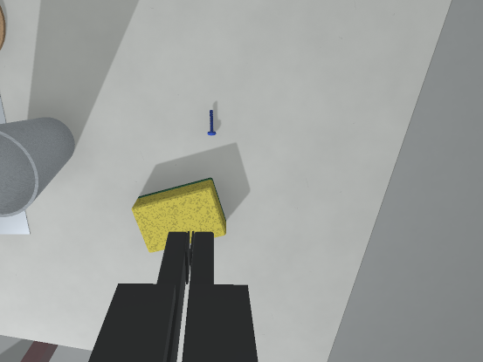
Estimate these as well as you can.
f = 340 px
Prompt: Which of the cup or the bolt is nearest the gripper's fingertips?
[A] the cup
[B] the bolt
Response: B

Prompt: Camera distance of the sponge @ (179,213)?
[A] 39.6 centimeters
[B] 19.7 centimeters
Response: A

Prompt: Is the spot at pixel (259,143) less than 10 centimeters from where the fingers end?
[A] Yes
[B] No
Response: B

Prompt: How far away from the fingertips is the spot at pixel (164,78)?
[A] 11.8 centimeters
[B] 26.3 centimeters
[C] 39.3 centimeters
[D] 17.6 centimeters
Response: B

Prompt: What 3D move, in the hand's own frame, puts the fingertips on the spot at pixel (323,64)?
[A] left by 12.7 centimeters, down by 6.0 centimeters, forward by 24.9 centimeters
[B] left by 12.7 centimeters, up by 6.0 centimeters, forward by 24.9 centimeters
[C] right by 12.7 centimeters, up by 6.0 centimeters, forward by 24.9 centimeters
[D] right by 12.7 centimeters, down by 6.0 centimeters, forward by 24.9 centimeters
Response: C

